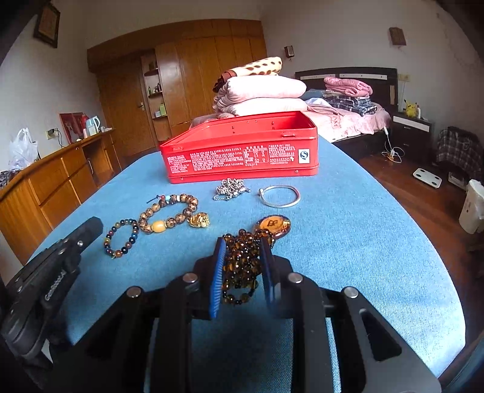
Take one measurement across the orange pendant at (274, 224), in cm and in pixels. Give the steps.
Real size ≈ 2.7 cm
Edge pixels: (262, 218), (288, 232)
Size in pixels = √((288 − 262)² + (232 − 218)²) = 30 px
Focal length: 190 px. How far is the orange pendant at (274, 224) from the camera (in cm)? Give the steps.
Depth = focal length × real size ÷ size in pixels = 190 × 2.7 ÷ 30 = 17.1 cm
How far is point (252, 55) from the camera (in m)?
3.064
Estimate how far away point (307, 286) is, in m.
0.071
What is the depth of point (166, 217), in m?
0.216
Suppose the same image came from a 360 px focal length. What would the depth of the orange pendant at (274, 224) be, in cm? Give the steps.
Depth = focal length × real size ÷ size in pixels = 360 × 2.7 ÷ 30 = 32.4 cm
